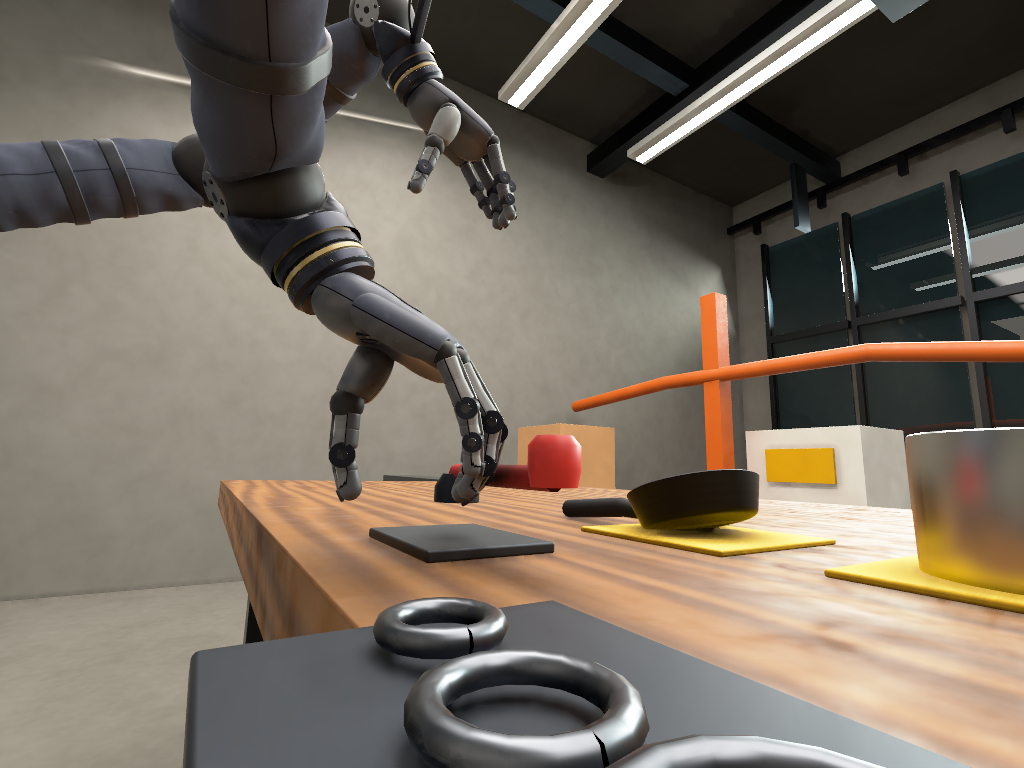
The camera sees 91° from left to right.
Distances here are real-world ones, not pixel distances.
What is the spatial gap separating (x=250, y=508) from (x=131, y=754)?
158.8 centimetres

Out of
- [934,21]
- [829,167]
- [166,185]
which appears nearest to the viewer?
[166,185]

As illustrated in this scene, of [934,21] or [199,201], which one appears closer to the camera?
[199,201]

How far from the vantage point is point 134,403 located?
3655 mm

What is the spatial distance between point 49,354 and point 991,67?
8864mm

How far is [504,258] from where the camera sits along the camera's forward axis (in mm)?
5547

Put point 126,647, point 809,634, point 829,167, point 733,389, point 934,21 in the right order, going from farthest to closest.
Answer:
1. point 733,389
2. point 829,167
3. point 934,21
4. point 126,647
5. point 809,634

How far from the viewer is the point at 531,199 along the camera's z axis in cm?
585.7

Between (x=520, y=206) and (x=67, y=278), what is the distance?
13.586 feet

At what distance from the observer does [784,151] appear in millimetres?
5986

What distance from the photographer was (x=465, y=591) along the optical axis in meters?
0.247

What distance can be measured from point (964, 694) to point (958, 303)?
6965 mm

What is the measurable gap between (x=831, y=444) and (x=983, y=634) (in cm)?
394.3

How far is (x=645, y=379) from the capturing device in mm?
6462

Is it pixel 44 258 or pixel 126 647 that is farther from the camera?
pixel 44 258

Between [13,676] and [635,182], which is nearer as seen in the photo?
[13,676]

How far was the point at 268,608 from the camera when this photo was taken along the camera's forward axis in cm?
39.0

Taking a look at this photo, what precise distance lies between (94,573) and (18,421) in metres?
1.133

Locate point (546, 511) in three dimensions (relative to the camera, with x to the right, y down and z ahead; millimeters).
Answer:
(49, 183, 716)

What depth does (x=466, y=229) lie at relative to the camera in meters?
5.337

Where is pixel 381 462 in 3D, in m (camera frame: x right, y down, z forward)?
(-1.186, 0.713, 4.542)

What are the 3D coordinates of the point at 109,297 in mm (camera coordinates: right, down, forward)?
(-2946, -633, 3659)

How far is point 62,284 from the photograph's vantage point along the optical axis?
11.578 feet
